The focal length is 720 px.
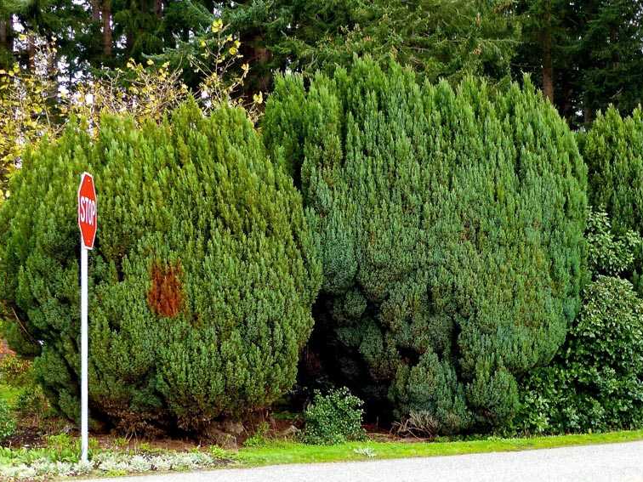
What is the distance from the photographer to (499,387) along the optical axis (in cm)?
918

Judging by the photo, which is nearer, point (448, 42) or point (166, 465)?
point (166, 465)

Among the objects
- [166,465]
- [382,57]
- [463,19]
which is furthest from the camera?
[463,19]

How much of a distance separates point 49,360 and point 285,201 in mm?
3222

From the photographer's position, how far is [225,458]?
24.2 feet

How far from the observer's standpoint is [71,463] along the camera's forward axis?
6837mm

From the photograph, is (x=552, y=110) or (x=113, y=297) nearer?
(x=113, y=297)

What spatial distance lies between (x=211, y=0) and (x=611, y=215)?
51.1 ft

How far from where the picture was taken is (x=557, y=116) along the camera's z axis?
10.3 m

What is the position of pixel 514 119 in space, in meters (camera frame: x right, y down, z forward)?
(2.66, -1.67, 9.96)

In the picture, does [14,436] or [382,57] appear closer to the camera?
[14,436]

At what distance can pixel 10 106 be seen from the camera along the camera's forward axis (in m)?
12.8

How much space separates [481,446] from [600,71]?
705 inches

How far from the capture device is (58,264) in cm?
803

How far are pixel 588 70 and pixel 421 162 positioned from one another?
54.4 feet

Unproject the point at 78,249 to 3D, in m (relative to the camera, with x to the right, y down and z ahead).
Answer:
(-2.71, 0.09, 8.09)

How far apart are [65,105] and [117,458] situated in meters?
8.51

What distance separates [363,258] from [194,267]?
7.20 ft

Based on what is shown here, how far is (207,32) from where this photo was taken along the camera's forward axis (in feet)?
59.6

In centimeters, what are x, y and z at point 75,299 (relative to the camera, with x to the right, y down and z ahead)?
(-270, 64, 795)

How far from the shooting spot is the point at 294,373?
27.7 feet

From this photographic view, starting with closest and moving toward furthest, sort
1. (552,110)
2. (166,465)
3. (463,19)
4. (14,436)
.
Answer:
1. (166,465)
2. (14,436)
3. (552,110)
4. (463,19)

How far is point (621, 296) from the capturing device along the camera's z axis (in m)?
9.97
